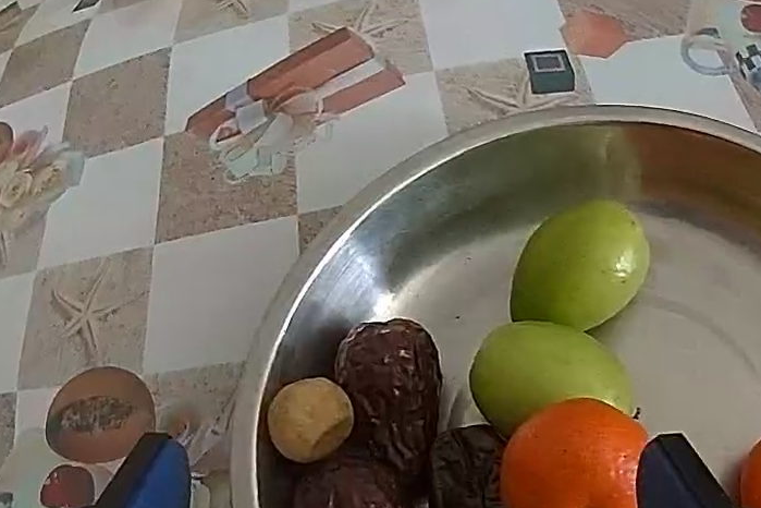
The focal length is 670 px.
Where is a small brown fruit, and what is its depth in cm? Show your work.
Pixel: (311, 418)
Edge pixels: (269, 431), (352, 407)
Apparent size = √((352 - 269)² + (431 - 407)²) = 86 px
Real size ≈ 2.5 cm
Distance = focal length × real size / apparent size = 670 × 2.5 / 86 = 19.5 cm
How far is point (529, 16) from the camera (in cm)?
29.5
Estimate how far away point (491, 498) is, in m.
0.172
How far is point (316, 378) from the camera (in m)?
0.196
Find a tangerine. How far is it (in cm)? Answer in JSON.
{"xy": [572, 457], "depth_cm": 14.8}
